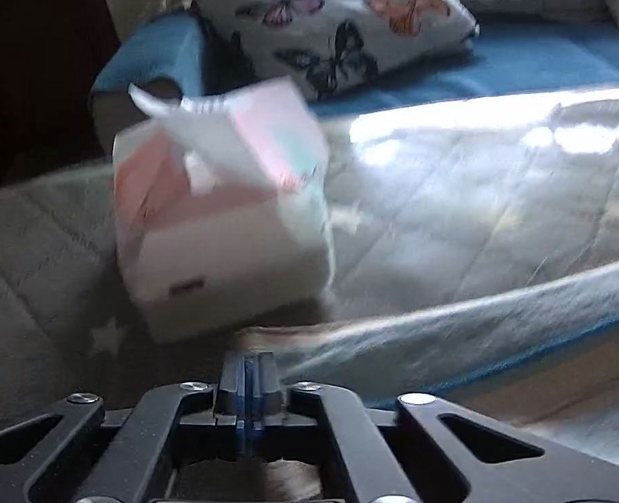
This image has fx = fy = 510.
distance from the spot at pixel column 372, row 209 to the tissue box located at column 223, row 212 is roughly 10.5 centimetres
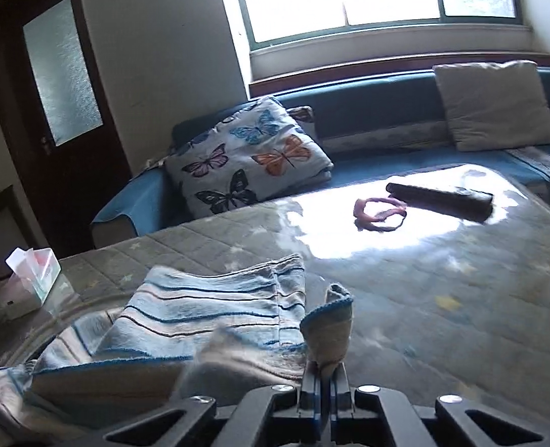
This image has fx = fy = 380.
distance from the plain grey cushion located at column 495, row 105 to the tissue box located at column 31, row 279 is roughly 195.9 centimetres
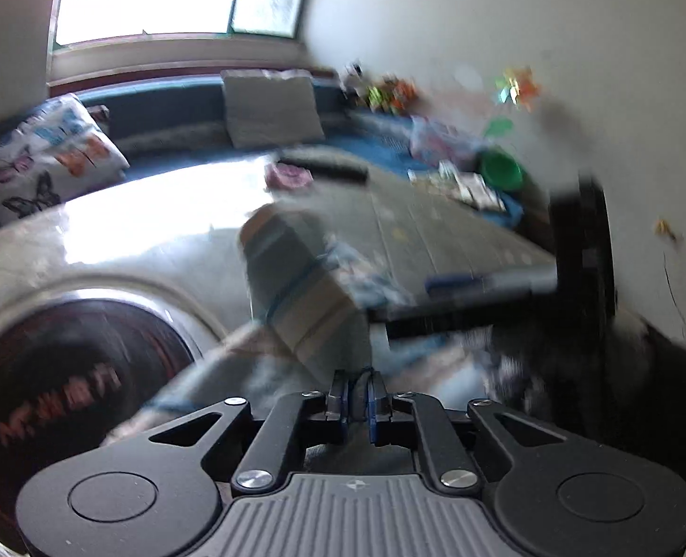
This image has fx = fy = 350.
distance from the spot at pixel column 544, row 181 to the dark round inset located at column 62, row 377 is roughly 198.1 centimetres
